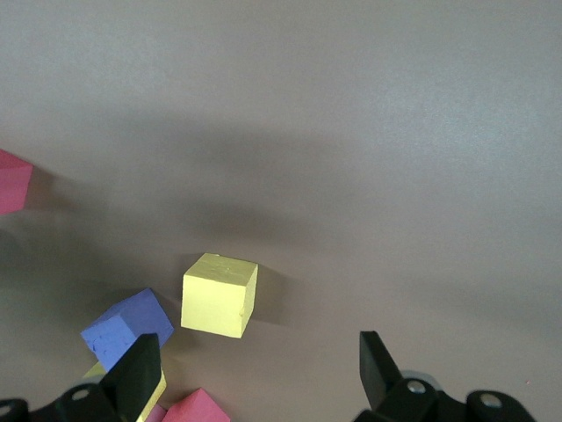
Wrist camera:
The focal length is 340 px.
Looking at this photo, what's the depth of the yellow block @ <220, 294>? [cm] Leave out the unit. 33
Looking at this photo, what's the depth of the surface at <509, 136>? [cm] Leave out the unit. 31
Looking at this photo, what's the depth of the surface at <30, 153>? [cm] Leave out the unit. 39
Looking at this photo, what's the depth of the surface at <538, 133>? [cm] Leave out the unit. 31
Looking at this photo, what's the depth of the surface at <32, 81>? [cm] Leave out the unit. 37
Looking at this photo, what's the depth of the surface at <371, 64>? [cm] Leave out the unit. 31
